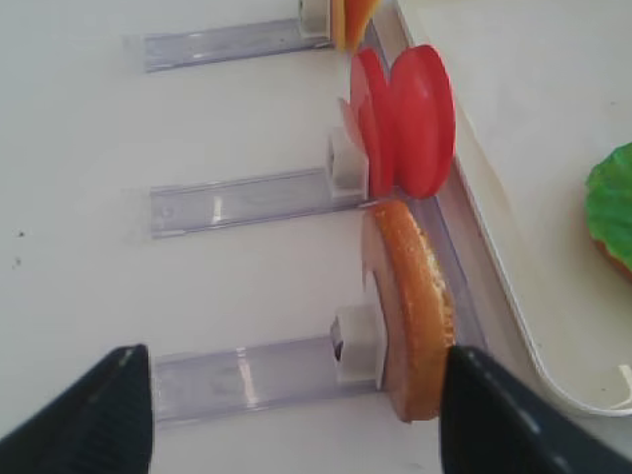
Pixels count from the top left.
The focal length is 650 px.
(1) Planning a pinch grasp on the red tomato slice located at (421,96): how wide is it?
Solution: 29 mm.
(2) I'd like the real length of the red tomato slice located at (421,96), please.
Solution: 78 mm.
